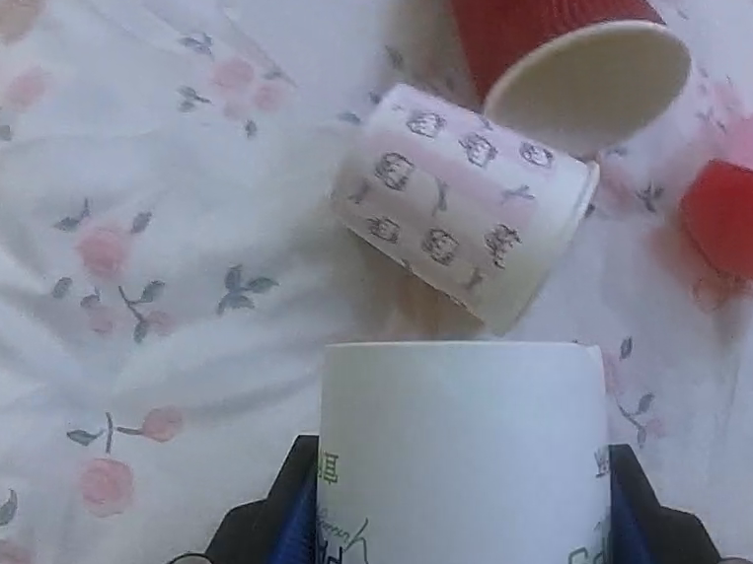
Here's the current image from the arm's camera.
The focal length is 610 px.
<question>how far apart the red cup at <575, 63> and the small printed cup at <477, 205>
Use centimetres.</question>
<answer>Roughly 6.9 centimetres</answer>
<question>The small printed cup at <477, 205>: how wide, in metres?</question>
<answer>Roughly 0.071 metres</answer>
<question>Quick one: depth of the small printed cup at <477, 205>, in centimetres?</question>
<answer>Roughly 17.8 centimetres</answer>
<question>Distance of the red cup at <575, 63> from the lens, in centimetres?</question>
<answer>Roughly 19.9 centimetres</answer>
